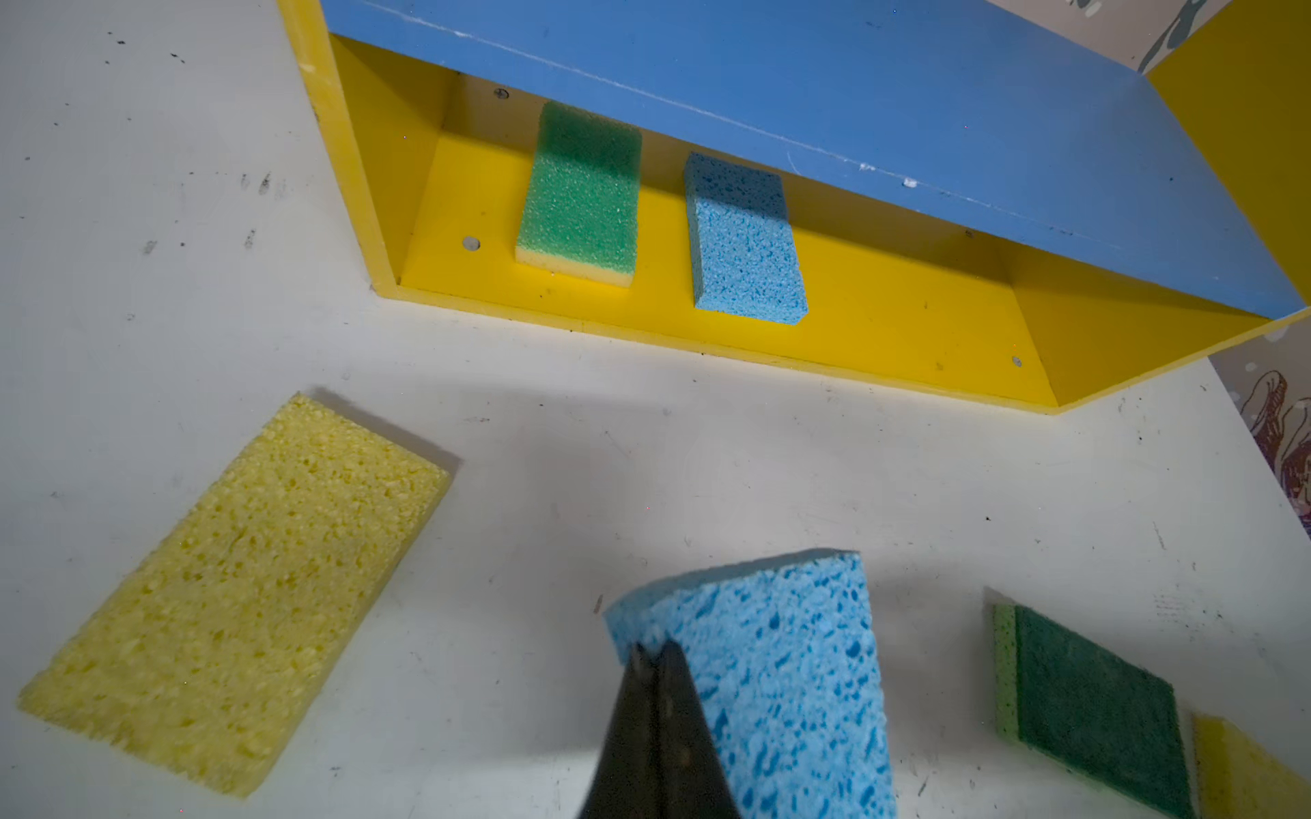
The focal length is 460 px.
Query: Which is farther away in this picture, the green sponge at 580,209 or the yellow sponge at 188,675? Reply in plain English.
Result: It would be the green sponge.
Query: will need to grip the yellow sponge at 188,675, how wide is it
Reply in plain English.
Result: About 7.6 cm, judging by the image.
